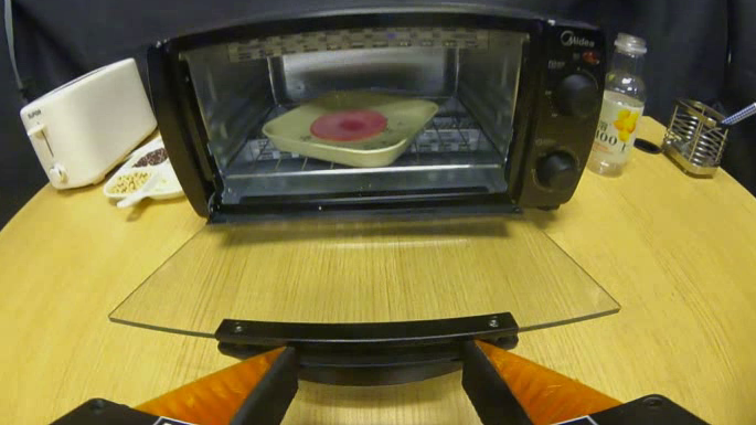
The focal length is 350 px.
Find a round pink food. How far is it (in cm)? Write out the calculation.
Position in the image: (351, 125)
Edge pixels: (310, 129), (386, 122)
Size in pixels = sqrt((386 - 310)^2 + (129 - 122)^2) = 76 px
Physical size: about 7.8 cm
Distance from the camera = focal length * physical size / size in pixels = 350 * 7.8 / 76 = 35.9 cm
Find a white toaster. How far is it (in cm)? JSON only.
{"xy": [92, 121], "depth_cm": 36.3}
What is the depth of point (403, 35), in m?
0.22
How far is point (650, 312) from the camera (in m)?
0.21
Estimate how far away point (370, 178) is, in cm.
30.4
